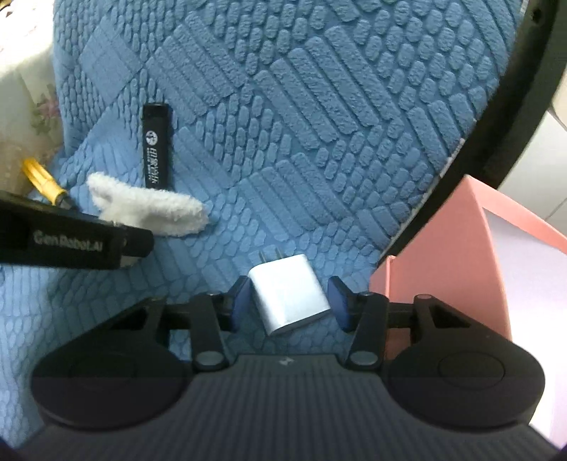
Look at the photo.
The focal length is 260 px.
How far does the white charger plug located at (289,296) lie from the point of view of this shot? 15.6 centimetres
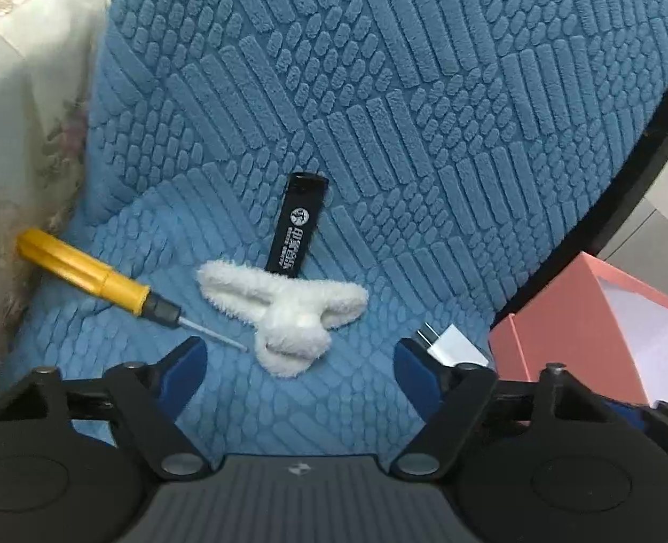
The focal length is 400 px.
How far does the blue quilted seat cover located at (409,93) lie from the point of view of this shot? 21.4 centimetres
